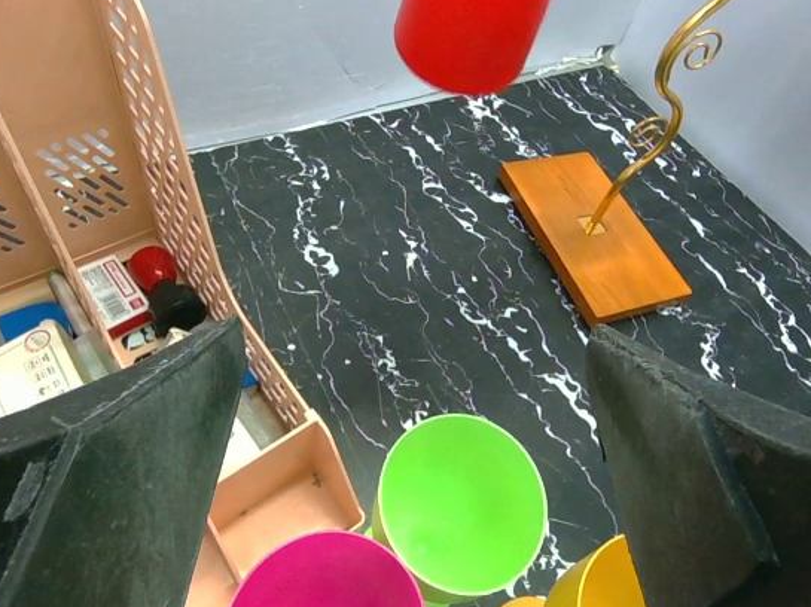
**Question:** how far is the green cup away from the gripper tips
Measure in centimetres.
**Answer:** 18.7

